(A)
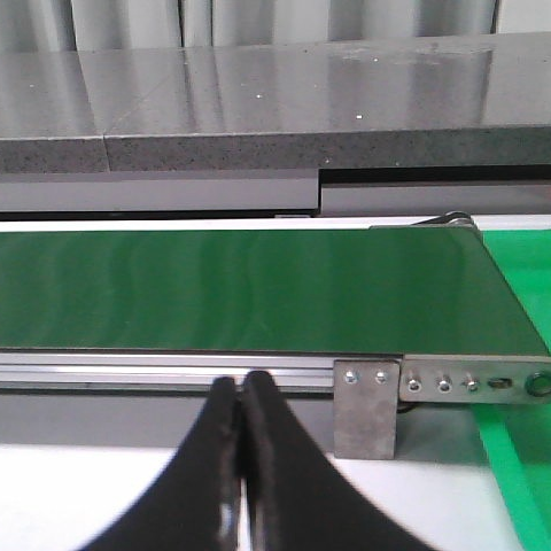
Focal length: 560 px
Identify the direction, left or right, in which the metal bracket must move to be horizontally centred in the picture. Left
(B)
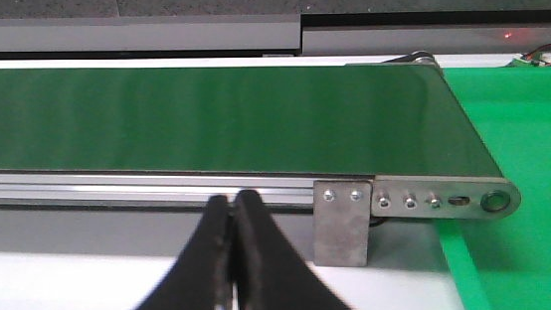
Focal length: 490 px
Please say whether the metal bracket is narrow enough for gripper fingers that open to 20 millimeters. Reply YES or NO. NO
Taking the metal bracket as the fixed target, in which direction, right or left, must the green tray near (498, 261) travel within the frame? Left
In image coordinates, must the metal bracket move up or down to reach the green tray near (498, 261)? Down
